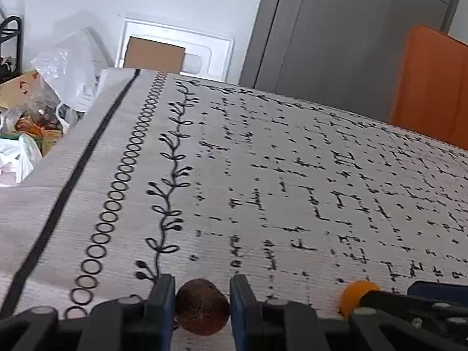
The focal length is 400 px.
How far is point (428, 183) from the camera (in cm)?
38.1
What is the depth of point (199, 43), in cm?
160.1
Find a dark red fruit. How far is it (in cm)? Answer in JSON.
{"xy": [201, 306], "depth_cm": 13.8}
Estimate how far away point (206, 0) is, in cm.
152.3
